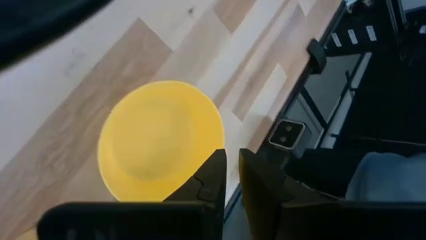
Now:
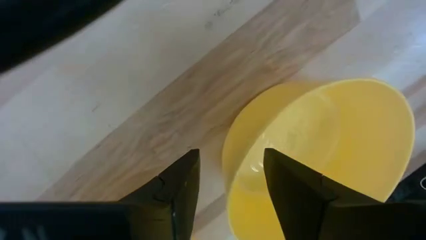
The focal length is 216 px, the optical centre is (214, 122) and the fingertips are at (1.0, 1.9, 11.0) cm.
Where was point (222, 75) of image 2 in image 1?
[87, 103]
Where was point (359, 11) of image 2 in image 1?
[169, 47]
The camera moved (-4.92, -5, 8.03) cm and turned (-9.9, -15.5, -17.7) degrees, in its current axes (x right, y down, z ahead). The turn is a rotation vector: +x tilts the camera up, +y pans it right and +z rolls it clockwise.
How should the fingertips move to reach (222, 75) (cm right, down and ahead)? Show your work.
Same point in image 1: (87, 103)
Lens distortion: small
Without the rotation = (87, 103) rotated by (9.9, 15.5, 17.7) degrees = (168, 42)
Shift in x = 168 − 222 = -54 px
Pixels from centre = 168 − 214 = -46 px
Depth = (focal length × move right − pixels from centre × move ahead) / shift = (216 × (-4.92) − (-46) × 8.03) / (-54) = (-1062.72 − (-369.38)) / (-54) = -693.34 / (-54) = 12.8 cm
Right of the camera = (x − centre x) × depth / focal length = (222 − 214) × 12.8 / 216 = 0.5 cm
Down from the camera = (y − centre y) × depth / focal length = (75 − 122) × 12.8 / 216 = -2.8 cm
From the fingertips = (right, down, depth) − fingertips = (0.5, -2.8, 12.8) − (1.0, 1.9, 11.0) = (-0.5, -4.7, 1.8) cm
Would the fingertips close on that exact spot? no
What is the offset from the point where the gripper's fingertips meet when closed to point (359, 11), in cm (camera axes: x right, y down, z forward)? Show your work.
Same point in image 1: (169, 47)
Lens distortion: small
Without the rotation = (169, 47) rotated by (9.9, 15.5, 17.7) degrees = (259, 1)
Shift in x = 259 − 359 = -100 px
Pixels from centre = 259 − 214 = 45 px
Depth = (focal length × move right − pixels from centre × move ahead) / shift = (216 × (-4.92) − 45 × 8.03) / (-100) = (-1062.72 − 361.35) / (-100) = -1424.07 / (-100) = 14.2 cm
Right of the camera = (x − centre x) × depth / focal length = (359 − 214) × 14.2 / 216 = 9.5 cm
Down from the camera = (y − centre y) × depth / focal length = (11 − 122) × 14.2 / 216 = -7.3 cm
From the fingertips = (right, down, depth) − fingertips = (9.5, -7.3, 14.2) − (1.0, 1.9, 11.0) = (8.5, -9.2, 3.2) cm
Would the fingertips close on that exact spot? no
